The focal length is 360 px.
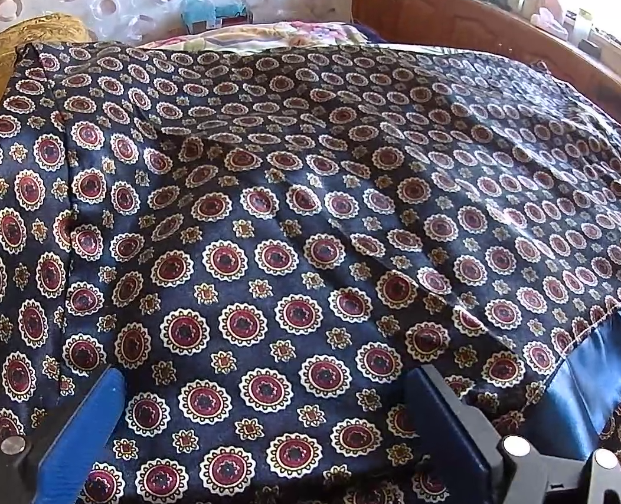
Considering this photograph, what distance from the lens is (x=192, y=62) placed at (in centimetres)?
23.0

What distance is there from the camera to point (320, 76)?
0.804 ft

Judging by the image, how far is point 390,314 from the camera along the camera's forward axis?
13.3cm

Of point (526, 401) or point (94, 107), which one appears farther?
point (94, 107)

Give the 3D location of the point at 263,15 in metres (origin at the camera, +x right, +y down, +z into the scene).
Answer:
(-0.217, -1.330, 1.722)

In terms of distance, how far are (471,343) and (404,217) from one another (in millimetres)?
67

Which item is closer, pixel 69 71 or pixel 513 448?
pixel 513 448

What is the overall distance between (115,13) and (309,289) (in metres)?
1.98

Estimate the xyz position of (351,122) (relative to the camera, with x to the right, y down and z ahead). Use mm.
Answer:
(26, -79, 213)

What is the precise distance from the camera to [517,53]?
1.18 metres

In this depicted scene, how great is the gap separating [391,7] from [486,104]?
188.8cm

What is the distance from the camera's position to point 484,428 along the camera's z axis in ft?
0.25

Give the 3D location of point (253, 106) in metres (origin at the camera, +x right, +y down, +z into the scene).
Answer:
(-0.034, -0.092, 0.215)

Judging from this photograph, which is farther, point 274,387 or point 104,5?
point 104,5

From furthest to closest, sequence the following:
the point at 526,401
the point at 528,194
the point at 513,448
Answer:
the point at 528,194, the point at 526,401, the point at 513,448

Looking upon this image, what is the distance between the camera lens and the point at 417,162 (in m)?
0.19

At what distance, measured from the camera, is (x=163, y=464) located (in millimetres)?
90

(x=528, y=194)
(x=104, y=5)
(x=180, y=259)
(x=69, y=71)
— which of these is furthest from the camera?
(x=104, y=5)

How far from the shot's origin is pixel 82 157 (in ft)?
0.43

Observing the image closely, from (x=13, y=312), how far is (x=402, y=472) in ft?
0.45

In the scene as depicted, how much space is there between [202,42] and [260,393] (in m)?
1.20

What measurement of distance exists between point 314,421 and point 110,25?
6.672 ft

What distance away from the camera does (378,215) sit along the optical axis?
165mm
